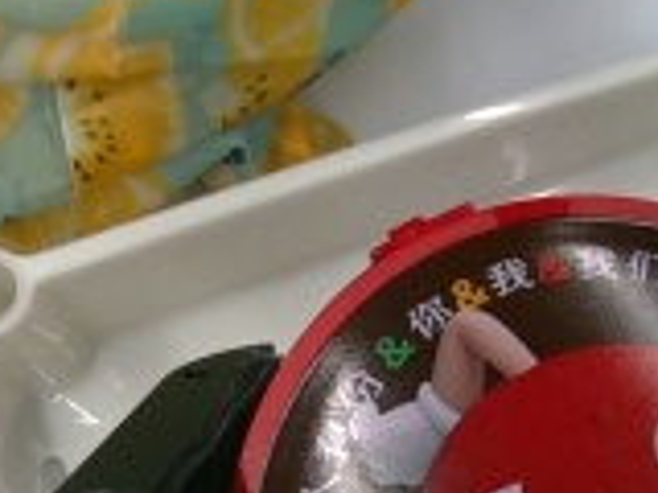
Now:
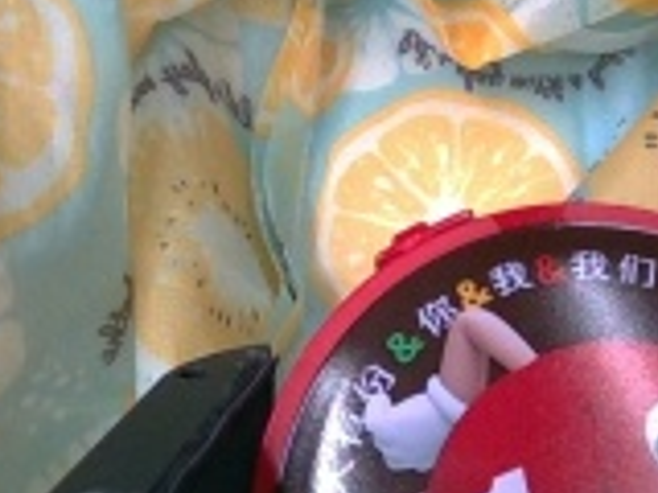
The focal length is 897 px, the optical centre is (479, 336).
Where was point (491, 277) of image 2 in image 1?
moved
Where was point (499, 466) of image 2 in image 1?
moved
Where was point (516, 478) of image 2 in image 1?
moved
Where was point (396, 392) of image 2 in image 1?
moved
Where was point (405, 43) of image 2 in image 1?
out of view
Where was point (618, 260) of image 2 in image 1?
moved
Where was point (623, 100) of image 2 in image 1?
out of view
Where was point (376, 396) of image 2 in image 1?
moved
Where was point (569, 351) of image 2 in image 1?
moved
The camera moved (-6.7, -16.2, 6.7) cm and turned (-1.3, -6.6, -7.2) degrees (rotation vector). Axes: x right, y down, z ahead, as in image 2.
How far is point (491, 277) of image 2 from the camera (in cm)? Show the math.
In image 1: it moved, so can't triangulate
Depth by eye ≈ 7.5 cm
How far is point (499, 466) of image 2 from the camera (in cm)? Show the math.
In image 1: it moved, so can't triangulate
Depth by eye ≈ 7.2 cm
